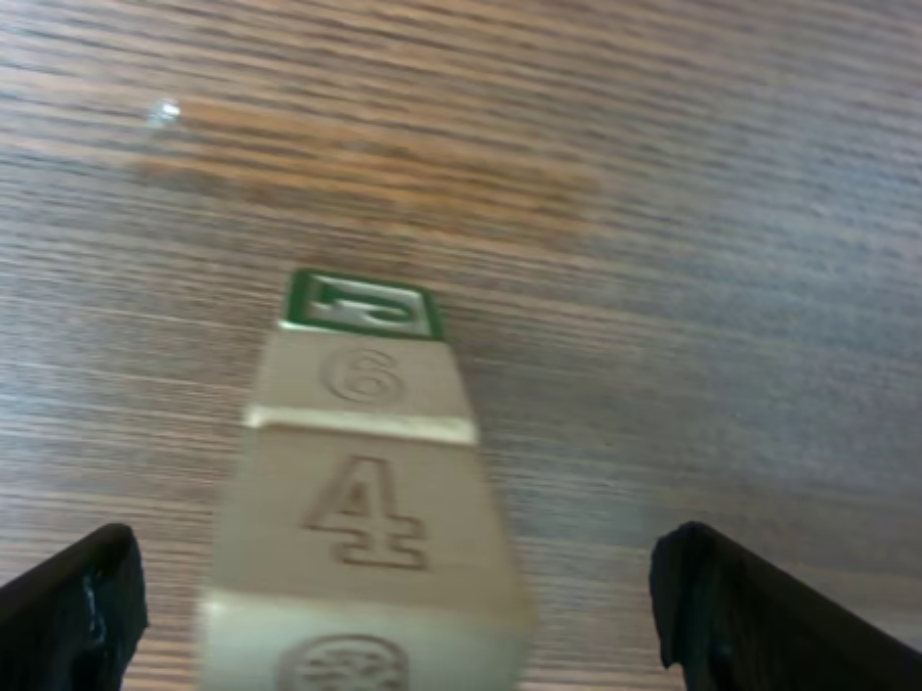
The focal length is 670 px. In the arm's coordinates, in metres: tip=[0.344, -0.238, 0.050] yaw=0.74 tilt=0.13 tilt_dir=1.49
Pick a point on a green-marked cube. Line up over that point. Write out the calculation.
Green-marked cube: pixel (348, 303)
Spot straight below the gripper: (383, 377)
Error right in the image ≈ -0.007 m
Error up in the image ≈ 0.023 m
Image right, in the arm's axes = (cos(yaw), sin(yaw)) = (cos(0.74), sin(0.74)) = (0.738, 0.674)
Image up, in the arm's axes = (-sin(yaw), cos(yaw)) = (-0.674, 0.738)
Move = error right × image right + error up × image up = -0.007 × (0.738, 0.674) + 0.023 × (-0.674, 0.738) = (-0.021, 0.012) m
New position = tip + move = (0.344, -0.238) + (-0.021, 0.012) = (0.323, -0.226) m
Distance to move = √((-0.021)² + 0.012²) = 0.024 m
Already lined up (within 0.02 m)? 0.024 ≥ 0.02, so no
